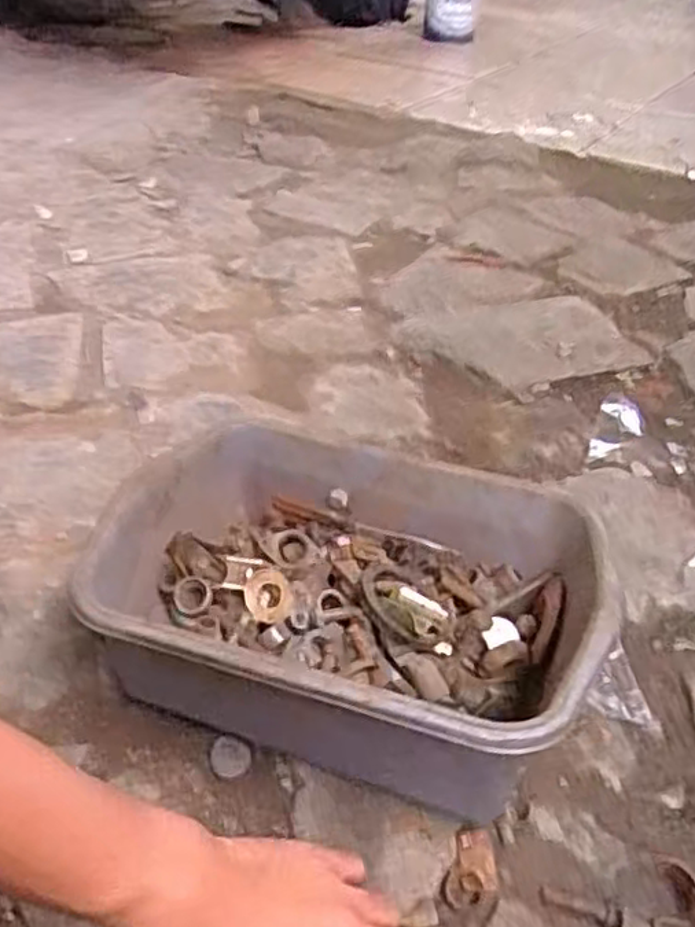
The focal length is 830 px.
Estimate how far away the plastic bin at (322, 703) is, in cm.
61.3
